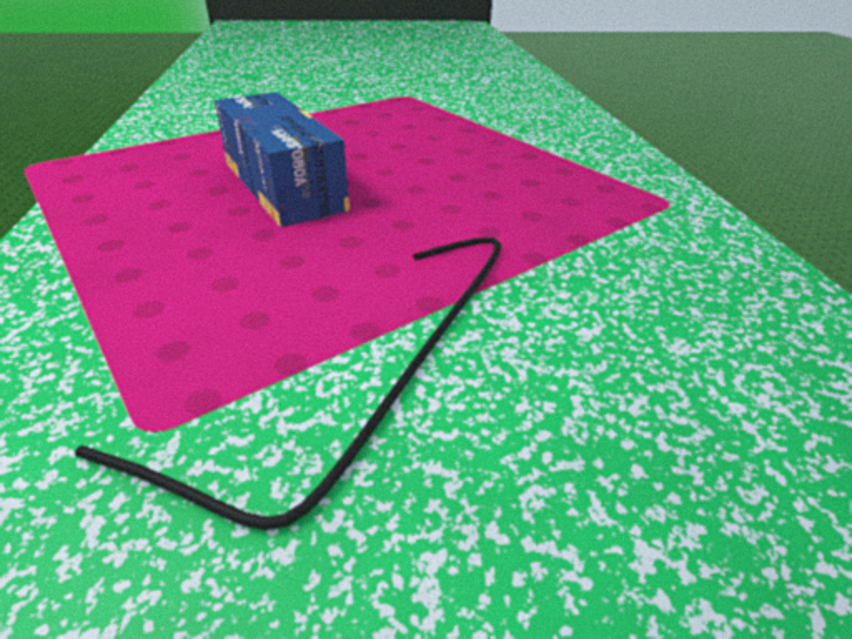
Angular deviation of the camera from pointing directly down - 52 degrees
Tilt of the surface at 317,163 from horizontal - 90 degrees
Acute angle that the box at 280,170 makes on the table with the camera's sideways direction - 58 degrees
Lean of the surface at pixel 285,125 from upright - 90 degrees
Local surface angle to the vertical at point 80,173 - 90 degrees
